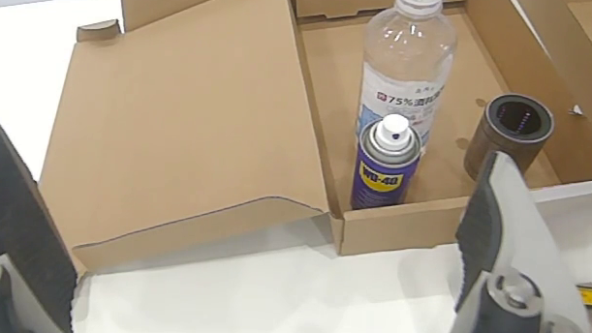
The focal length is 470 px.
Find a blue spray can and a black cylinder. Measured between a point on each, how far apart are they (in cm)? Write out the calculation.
Blue spray can: at (389, 150), depth ≈ 31.6 cm
Black cylinder: at (514, 125), depth ≈ 37.7 cm
Gap across the image ≈ 12.3 cm
Depth gap = 37.7 - 31.6 = 6.1 cm
Total distance = √(gap across the image² + depth gap²) = √(12.3² + 6.1²) = 13.7 cm
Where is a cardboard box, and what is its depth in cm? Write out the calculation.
Position in the image: (200, 125)
Edge pixels: (59, 109), (561, 80)
Size in pixels = √((561 - 59)² + (109 - 80)²) = 503 px
Physical size ≈ 49.0 cm
Distance from the camera = focal length × physical size / size in pixels = 470 × 49.0 / 503 = 45.8 cm
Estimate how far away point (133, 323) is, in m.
0.36
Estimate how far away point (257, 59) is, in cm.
44.9
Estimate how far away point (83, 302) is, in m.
0.37
